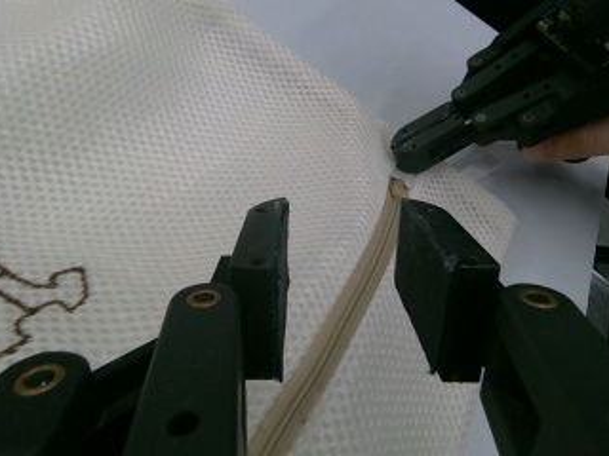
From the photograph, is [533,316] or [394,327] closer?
[533,316]

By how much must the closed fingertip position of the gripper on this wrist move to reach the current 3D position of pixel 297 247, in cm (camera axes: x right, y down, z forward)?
(-1.2, 0.7, 7.6)

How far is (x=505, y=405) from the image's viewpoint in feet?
0.23

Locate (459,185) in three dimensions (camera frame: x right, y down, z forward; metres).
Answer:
(0.090, -0.025, 0.240)

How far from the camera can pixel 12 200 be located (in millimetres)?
156

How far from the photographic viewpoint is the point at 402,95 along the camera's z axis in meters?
0.28

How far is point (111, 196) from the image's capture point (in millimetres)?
172

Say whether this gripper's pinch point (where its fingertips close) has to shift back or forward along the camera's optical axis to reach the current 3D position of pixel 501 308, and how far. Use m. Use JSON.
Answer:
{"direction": "back", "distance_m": 0.038}

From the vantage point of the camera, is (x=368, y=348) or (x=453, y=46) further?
(x=453, y=46)

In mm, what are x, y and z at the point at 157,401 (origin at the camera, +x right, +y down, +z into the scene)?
(-19, 22, 53)

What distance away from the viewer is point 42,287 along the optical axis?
144mm

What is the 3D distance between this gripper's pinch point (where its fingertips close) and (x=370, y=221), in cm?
9.7

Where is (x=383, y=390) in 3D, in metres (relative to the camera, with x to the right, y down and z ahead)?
(0.032, 0.067, 0.169)

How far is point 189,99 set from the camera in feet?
0.70

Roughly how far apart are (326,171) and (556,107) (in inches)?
4.53

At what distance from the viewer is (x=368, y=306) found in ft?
0.60

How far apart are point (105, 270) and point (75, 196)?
0.04 m

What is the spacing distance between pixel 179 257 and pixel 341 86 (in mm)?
157

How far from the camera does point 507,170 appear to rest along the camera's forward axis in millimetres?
284

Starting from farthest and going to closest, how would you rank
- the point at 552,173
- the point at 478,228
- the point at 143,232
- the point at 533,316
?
the point at 552,173, the point at 478,228, the point at 143,232, the point at 533,316

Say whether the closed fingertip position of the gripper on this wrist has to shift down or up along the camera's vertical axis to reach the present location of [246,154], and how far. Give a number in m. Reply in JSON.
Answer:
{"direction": "up", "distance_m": 0.039}

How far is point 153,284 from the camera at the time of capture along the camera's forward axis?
0.527 ft

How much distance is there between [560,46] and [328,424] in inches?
8.16

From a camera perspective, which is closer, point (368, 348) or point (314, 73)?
point (368, 348)

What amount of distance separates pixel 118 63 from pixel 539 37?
0.700 ft

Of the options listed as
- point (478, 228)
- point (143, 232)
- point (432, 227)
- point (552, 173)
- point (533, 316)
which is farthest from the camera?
point (552, 173)

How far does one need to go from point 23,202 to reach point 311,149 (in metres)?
0.13
